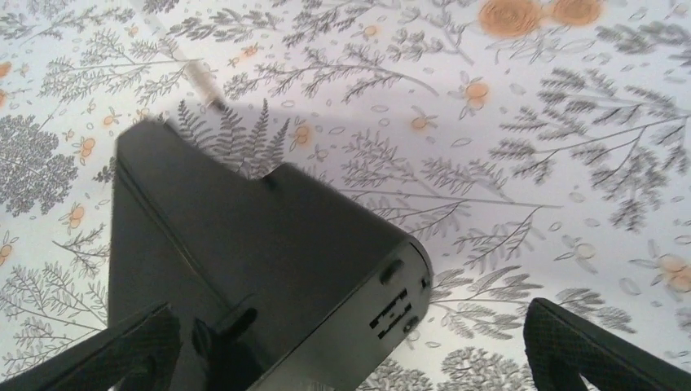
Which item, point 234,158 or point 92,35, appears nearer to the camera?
point 234,158

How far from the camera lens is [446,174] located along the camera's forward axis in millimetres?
208

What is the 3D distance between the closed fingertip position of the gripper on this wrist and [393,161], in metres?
0.138

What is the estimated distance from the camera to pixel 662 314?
0.162 metres

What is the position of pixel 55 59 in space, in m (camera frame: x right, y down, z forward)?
(-0.275, -0.131, 0.328)

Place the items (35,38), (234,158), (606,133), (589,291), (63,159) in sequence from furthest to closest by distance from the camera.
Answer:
(35,38) > (63,159) > (234,158) > (606,133) > (589,291)

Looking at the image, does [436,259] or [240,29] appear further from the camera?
[240,29]

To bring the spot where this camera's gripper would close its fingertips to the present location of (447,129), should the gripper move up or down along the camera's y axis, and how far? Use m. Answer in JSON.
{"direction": "up", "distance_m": 0.077}

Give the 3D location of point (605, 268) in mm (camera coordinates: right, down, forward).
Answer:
(129, 35, 173)

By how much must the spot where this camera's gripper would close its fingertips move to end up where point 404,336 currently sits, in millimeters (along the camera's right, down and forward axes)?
(27, 35, 79)

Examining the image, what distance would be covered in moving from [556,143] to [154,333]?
0.214 meters

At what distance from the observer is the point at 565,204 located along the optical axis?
18.8cm

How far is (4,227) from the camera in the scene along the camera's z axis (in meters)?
0.266

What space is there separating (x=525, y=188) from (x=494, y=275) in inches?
2.09

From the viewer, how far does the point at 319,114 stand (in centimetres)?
24.2

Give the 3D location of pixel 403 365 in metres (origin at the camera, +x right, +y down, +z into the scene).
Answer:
(0.029, 0.085, 0.177)

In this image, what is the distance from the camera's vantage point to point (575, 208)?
18.6cm

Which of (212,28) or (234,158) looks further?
(212,28)

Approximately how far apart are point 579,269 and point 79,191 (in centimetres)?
33.6

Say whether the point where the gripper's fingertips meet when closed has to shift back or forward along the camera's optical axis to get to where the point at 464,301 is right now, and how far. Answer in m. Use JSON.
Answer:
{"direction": "forward", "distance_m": 0.086}

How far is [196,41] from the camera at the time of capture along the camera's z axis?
295 millimetres

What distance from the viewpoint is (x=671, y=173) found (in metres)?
0.182

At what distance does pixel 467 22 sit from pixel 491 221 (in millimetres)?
146

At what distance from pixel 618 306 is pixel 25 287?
363 millimetres

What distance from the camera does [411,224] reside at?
0.661 feet

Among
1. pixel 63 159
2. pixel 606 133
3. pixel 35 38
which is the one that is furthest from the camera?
pixel 35 38

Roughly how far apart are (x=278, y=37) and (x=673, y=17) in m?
0.263
